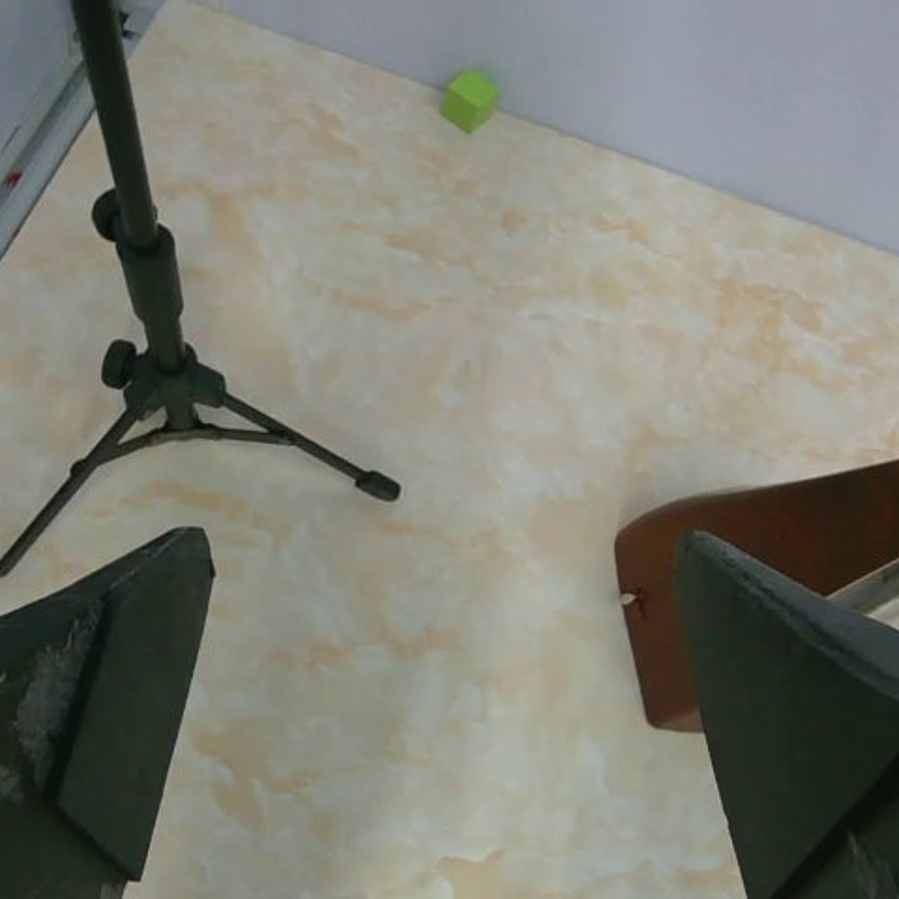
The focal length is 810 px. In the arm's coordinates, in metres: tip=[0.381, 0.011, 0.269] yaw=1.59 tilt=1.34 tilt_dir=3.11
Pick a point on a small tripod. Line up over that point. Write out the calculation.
Small tripod: at (162, 379)
Where the gripper would land: (320, 736)
Gap right in the image ≈ -0.083 m
Gap up in the image ≈ 0.131 m
Image right, in the arm's axes = (cos(yaw), sin(yaw)) = (cos(1.59), sin(1.59)) = (-0.019, 1.000)
Image up, in the arm's axes = (-sin(yaw), cos(yaw)) = (-1.000, -0.019)
Move = gap right × image right + gap up × image up = -0.083 × (-0.019, 1.000) + 0.131 × (-1.000, -0.019) = (-0.129, -0.085) m
Goal = tip + move = (0.381, 0.011) + (-0.129, -0.085) = (0.252, -0.074) m
Length of the move = √((-0.129)² + (-0.085)²) = 0.154 m
Lined up to begin with (within 0.02 m)? 0.154 ≥ 0.02, so no
